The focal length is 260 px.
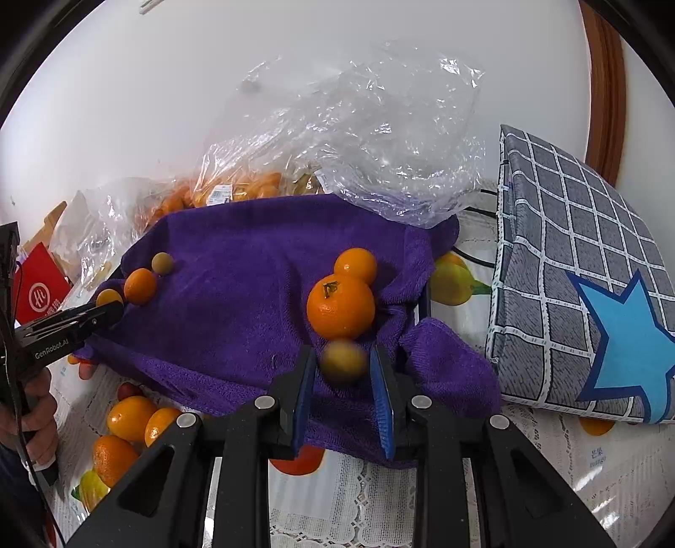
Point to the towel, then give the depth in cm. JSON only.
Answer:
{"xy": [236, 295], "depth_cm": 20.7}

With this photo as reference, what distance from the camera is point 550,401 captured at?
0.097 m

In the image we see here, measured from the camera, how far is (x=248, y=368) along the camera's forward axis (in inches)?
6.14

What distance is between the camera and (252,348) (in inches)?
6.60

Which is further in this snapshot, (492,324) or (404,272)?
(404,272)

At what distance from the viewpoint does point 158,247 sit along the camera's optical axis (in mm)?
272

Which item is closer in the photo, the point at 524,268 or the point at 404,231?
the point at 524,268

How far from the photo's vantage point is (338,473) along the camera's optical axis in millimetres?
109

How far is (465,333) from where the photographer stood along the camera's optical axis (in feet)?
0.532

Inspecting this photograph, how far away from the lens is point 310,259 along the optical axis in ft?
0.751

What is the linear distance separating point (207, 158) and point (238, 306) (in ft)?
1.002

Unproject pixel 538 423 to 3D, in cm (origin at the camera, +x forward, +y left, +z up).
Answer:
(10.3, -11.4, -7.9)

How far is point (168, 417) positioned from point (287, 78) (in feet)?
1.446

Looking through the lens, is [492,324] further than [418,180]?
No

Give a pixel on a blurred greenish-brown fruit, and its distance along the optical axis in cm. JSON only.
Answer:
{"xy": [344, 362], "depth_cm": 13.2}

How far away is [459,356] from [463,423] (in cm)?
4.7

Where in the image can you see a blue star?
(590, 295)

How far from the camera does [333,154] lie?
0.885 ft

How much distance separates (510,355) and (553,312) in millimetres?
57

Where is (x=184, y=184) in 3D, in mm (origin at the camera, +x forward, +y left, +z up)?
(381, 286, 185)
